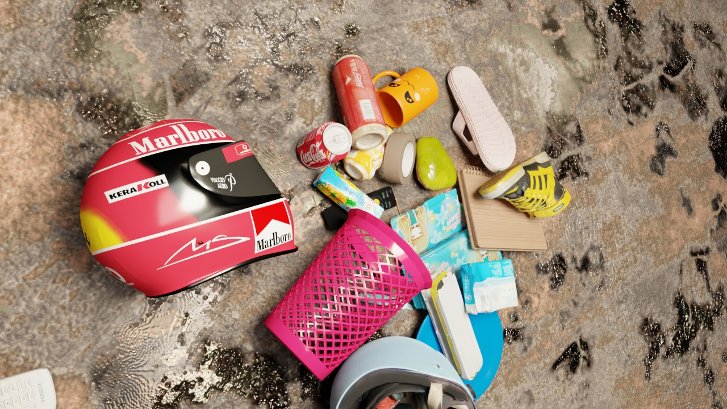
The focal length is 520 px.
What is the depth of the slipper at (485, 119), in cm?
105.8
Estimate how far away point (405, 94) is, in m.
0.94
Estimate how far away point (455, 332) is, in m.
0.92
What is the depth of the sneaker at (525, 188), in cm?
101.6
